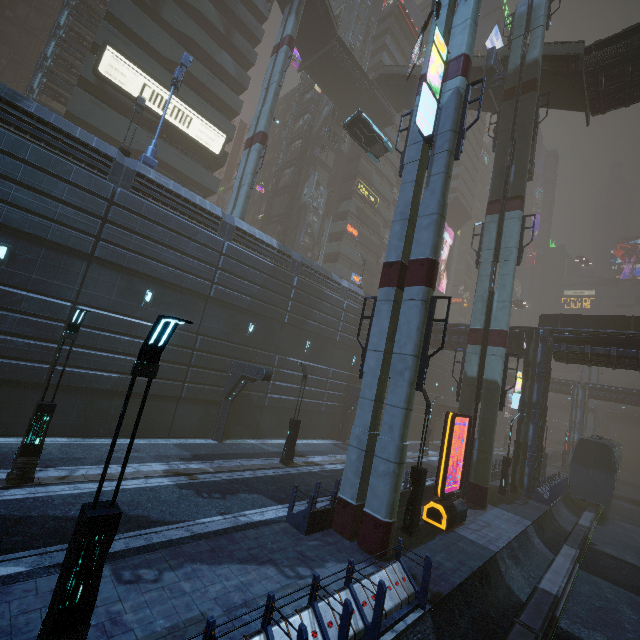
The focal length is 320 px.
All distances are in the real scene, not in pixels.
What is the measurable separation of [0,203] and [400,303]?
16.4 m

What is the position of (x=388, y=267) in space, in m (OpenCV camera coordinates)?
(2.73, -2.09, 12.74)

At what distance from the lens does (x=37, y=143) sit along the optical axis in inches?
540

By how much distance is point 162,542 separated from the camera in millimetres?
8633

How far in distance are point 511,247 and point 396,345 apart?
13822mm

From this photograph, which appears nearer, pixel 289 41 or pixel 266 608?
pixel 266 608

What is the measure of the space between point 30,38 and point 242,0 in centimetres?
3058

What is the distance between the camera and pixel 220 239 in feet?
63.7

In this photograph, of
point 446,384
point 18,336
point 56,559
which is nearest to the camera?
point 56,559

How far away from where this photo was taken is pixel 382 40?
47.6 metres

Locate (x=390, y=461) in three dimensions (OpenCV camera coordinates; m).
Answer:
(2.33, 4.68, 10.59)

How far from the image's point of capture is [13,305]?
515 inches

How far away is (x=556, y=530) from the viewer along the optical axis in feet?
63.8

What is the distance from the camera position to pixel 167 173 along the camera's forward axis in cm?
2934

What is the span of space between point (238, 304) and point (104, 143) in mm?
10549

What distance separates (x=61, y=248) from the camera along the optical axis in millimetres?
14242

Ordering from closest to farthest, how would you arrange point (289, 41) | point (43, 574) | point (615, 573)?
point (43, 574) → point (615, 573) → point (289, 41)

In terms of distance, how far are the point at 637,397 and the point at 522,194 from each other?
38654mm

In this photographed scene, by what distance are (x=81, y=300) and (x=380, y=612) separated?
16.4 metres

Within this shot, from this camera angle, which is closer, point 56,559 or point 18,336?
point 56,559

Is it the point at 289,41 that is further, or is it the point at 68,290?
the point at 289,41

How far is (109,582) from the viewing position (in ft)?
22.6

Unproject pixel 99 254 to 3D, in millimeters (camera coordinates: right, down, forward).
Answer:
(-10390, -3086, 15078)
